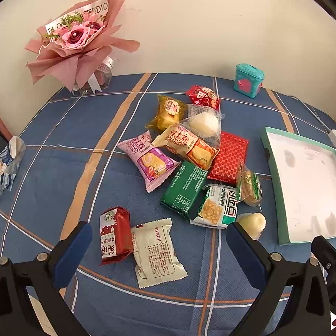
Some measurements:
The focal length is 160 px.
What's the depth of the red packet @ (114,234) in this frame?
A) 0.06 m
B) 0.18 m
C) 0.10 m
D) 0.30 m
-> B
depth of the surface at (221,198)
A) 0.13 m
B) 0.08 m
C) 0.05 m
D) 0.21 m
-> D
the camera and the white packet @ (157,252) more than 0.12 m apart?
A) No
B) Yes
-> B
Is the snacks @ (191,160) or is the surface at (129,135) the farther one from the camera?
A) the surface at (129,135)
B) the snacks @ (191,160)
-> A
